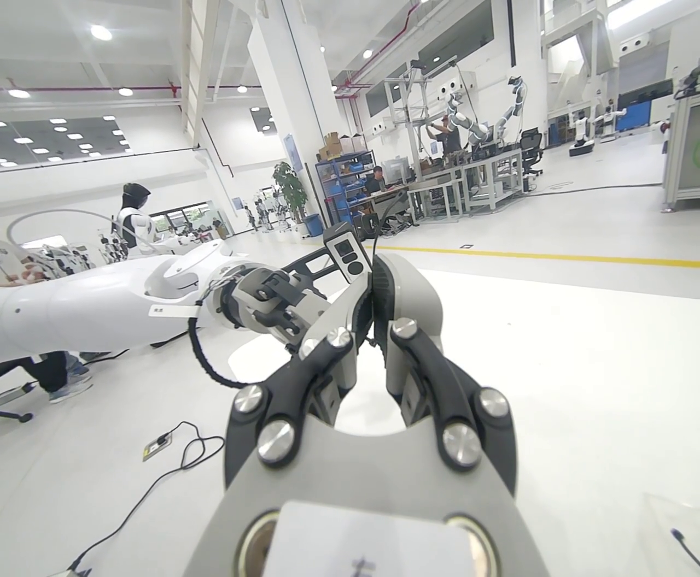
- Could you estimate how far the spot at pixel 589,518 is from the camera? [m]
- ~0.2 m
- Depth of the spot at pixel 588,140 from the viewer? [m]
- ~5.1 m
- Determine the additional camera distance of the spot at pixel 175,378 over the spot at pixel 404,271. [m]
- ~1.8 m
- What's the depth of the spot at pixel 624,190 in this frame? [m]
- ~3.0 m
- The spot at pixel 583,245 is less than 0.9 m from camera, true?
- no
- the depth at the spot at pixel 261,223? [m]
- ~6.8 m
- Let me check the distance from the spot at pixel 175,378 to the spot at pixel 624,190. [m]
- ~5.1 m
